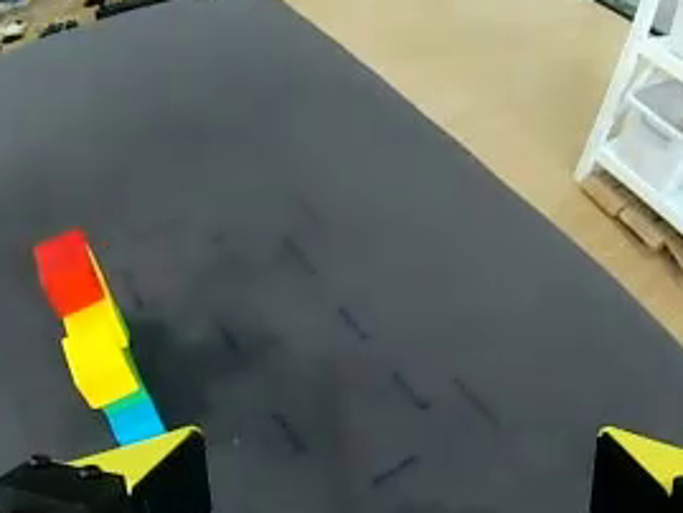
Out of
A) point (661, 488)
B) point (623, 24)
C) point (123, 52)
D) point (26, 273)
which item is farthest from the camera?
point (623, 24)

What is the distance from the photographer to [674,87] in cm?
139.8

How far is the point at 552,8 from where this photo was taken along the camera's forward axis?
104.82 inches

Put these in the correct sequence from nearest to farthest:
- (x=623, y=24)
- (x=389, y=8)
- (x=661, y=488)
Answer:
1. (x=661, y=488)
2. (x=389, y=8)
3. (x=623, y=24)

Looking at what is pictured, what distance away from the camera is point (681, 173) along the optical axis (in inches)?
52.59

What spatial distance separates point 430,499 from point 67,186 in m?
0.42

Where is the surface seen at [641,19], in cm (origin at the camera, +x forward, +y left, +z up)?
(121.8, -81.1, 66.9)

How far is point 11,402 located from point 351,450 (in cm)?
24.7

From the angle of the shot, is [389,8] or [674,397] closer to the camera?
[674,397]

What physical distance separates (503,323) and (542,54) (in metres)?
2.24

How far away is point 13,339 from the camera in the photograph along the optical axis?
36.1 centimetres

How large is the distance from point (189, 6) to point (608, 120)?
128.8 centimetres

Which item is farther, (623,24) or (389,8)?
(623,24)

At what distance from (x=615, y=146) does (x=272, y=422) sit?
1549 millimetres

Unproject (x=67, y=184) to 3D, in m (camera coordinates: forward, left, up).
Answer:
(0.477, 0.272, 0.069)

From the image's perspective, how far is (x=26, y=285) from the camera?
0.40 meters

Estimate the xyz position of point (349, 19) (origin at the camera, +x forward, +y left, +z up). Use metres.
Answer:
(2.306, -0.010, 1.089)

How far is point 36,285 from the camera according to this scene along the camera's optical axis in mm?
396

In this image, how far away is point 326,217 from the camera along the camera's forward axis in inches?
18.12

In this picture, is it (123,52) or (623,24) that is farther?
(623,24)

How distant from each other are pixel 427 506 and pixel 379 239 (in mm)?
222

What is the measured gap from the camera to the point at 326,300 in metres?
0.40

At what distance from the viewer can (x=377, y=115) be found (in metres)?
0.57
